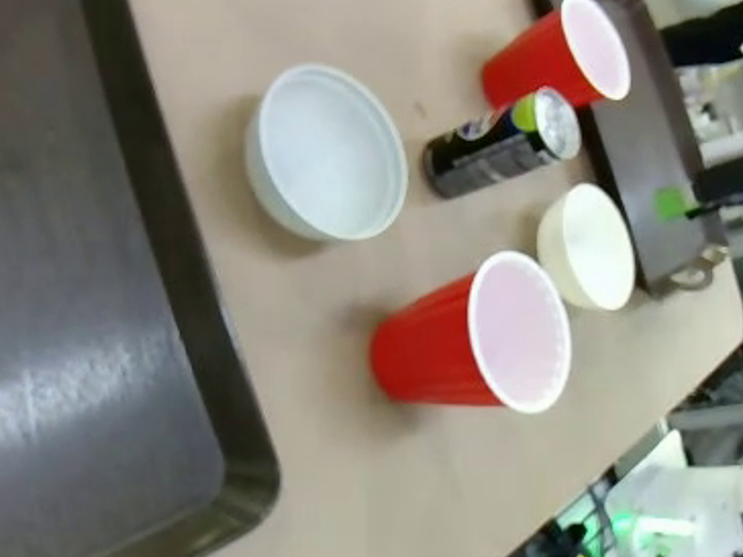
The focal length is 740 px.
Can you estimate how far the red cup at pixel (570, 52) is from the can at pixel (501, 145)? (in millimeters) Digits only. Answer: 130
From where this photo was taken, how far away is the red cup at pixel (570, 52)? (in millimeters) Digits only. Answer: 551
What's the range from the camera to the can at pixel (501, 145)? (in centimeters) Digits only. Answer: 49.9
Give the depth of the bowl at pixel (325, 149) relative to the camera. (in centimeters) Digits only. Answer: 47.8
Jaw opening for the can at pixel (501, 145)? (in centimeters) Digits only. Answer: 4.7
